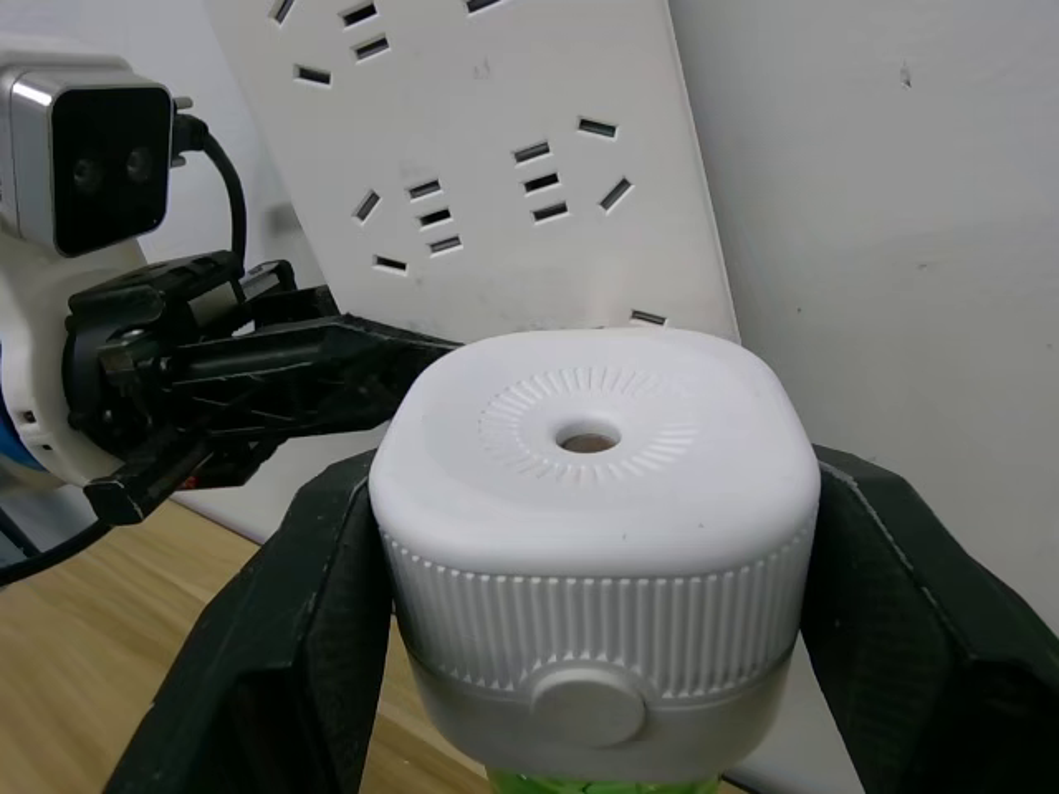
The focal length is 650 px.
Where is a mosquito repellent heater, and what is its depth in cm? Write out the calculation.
Position in the image: (593, 497)
Endpoints: (388, 554), (808, 554)
Size in the image = 808 − 388 = 420 px
True size ≈ 4.8 cm
Depth = focal length × true size ÷ size in the image = 650 × 4.8 ÷ 420 = 7.4 cm
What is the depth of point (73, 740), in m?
0.374
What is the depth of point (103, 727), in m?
0.377
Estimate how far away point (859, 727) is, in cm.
7.1
